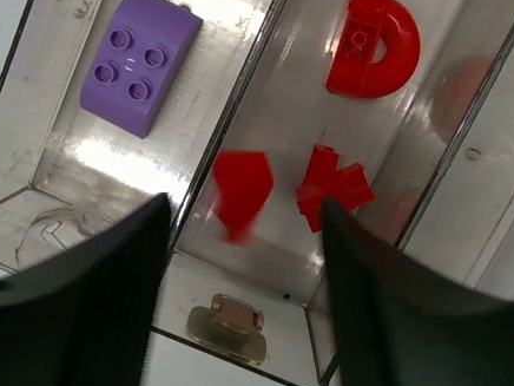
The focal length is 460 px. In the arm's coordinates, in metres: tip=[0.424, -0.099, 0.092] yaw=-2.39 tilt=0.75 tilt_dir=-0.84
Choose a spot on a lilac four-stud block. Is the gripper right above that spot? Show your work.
Lilac four-stud block: pixel (140, 60)
Going straight down, the gripper lands at: (247, 166)
Error right in the image: about -0.046 m
Error up in the image: about 0.047 m
Image right, in the arm's axes = (cos(yaw), sin(yaw)) = (cos(-2.39), sin(-2.39)) = (-0.731, -0.683)
Image up, in the arm's axes = (-sin(yaw), cos(yaw)) = (0.683, -0.731)
Move = error right * image right + error up * image up = -0.046 * (-0.731, -0.683) + 0.047 * (0.683, -0.731) = (0.066, -0.003) m
New position = tip + move = (0.424, -0.099) + (0.066, -0.003) = (0.490, -0.102) m
Distance to move = sqrt(0.066^2 + (-0.003)^2) = 0.066 m
Lined up (within 0.02 m)? 0.066 >= 0.02, so no
